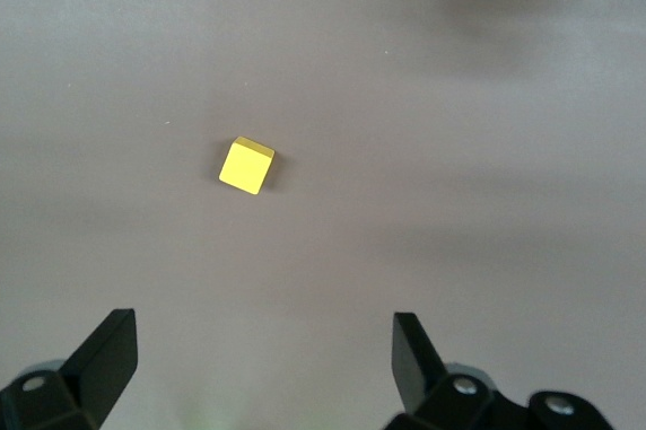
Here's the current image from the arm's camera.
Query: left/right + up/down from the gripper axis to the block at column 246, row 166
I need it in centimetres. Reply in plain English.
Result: 5 centimeters to the left and 2 centimeters up, roughly.
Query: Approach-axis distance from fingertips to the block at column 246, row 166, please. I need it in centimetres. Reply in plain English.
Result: Approx. 36 centimeters.
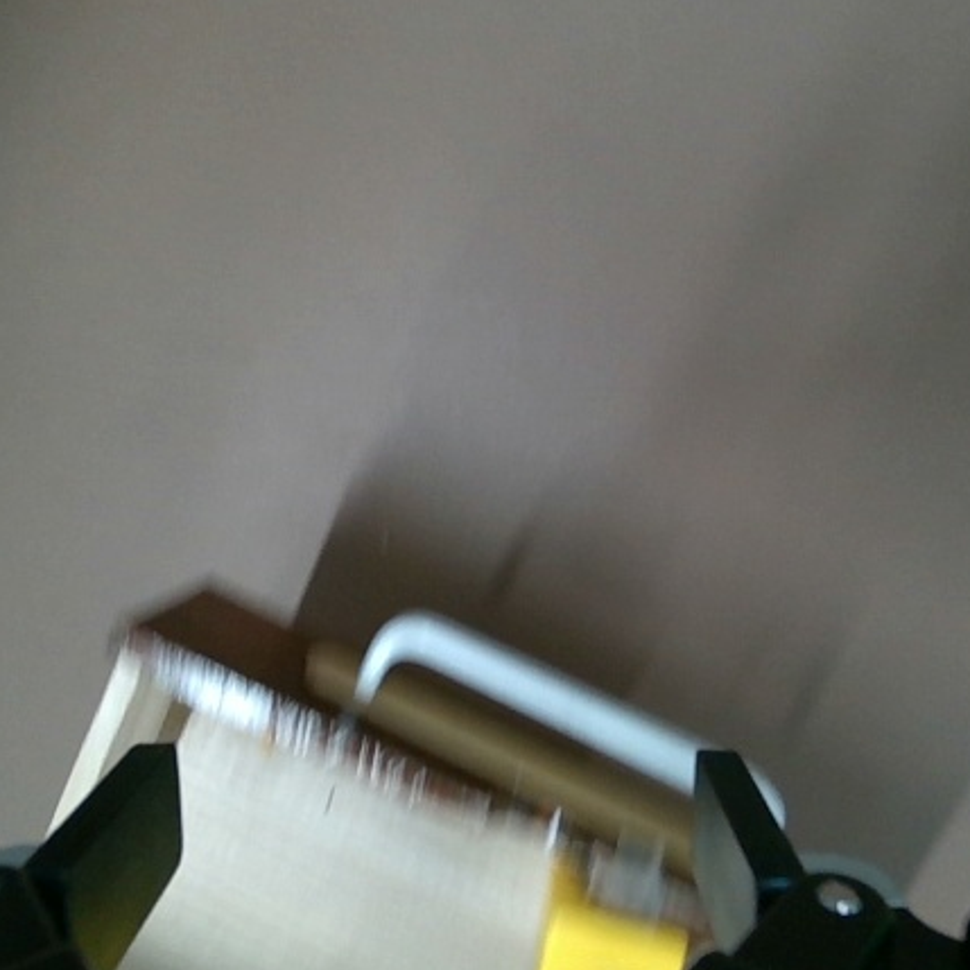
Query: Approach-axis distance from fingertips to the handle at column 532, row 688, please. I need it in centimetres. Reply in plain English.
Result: Approx. 15 centimeters.
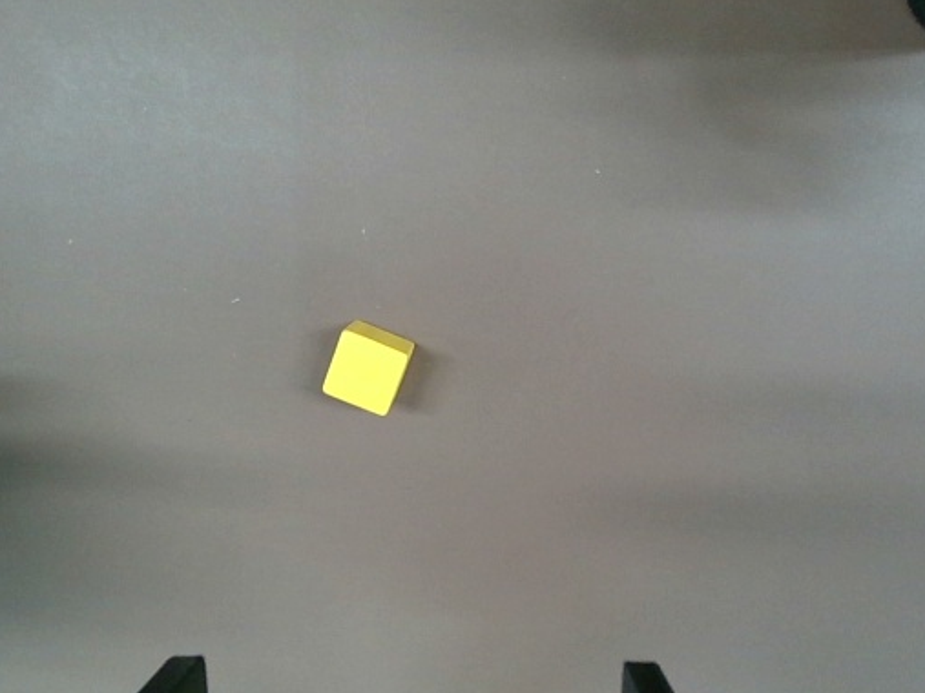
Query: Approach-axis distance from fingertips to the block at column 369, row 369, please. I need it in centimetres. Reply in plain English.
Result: Approx. 35 centimeters.
